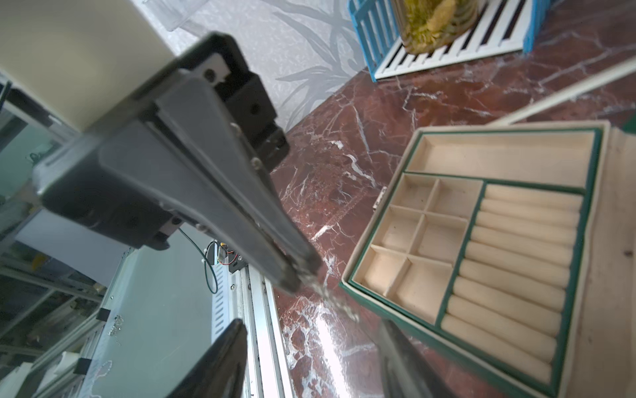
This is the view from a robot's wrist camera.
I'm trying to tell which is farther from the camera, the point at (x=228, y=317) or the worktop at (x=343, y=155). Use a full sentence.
Between the point at (x=228, y=317) and the worktop at (x=343, y=155), the object deeper in the scene is the worktop at (x=343, y=155).
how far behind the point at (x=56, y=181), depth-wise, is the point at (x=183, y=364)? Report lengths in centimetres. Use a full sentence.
Taking the point at (x=56, y=181) as the reference, the point at (x=183, y=364) is farther away by 29.2 centimeters.
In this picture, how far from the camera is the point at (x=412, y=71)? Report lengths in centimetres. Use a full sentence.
From the viewpoint of this photo, the point at (x=412, y=71) is 49.1 centimeters away.
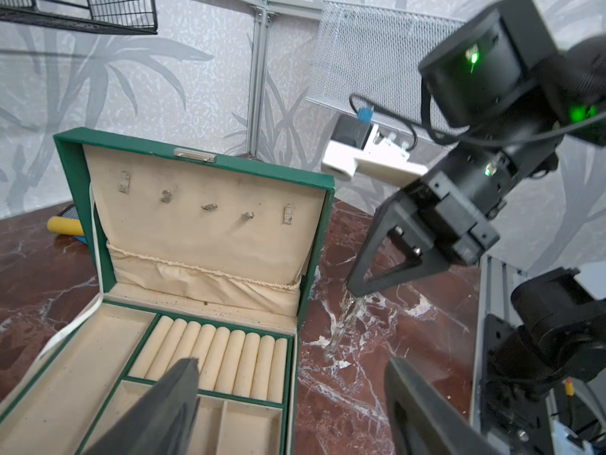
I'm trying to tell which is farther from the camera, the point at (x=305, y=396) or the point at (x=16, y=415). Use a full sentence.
Between the point at (x=305, y=396) and the point at (x=16, y=415), the object deeper in the scene is the point at (x=305, y=396).
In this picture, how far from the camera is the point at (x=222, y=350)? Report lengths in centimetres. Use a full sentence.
From the viewpoint of this photo, the point at (x=222, y=350) is 25.8 centimeters away.
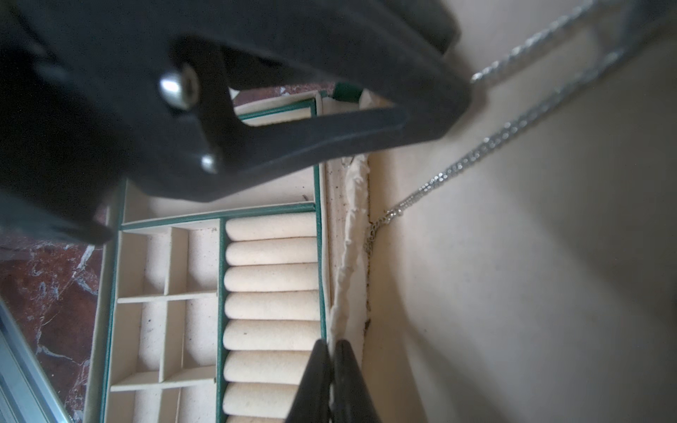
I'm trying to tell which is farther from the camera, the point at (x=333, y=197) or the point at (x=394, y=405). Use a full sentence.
Between the point at (x=333, y=197) and the point at (x=394, y=405), the object deeper in the scene is the point at (x=333, y=197).
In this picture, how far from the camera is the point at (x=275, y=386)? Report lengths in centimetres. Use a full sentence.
From the viewpoint of this photo, the point at (x=275, y=386) is 14.1 centimeters away.
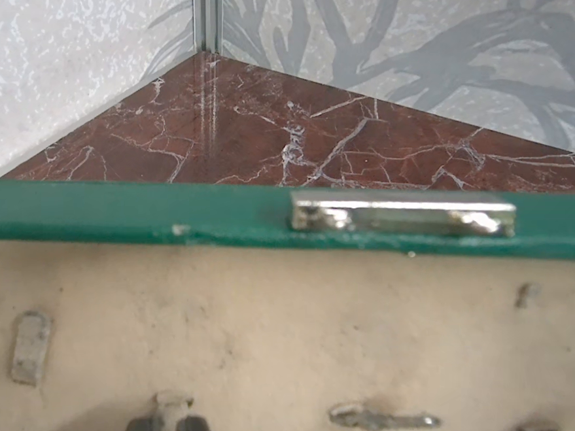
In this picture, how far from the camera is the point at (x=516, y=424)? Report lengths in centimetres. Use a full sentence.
From the viewpoint of this photo, the point at (x=516, y=424) is 11.4 centimeters away.
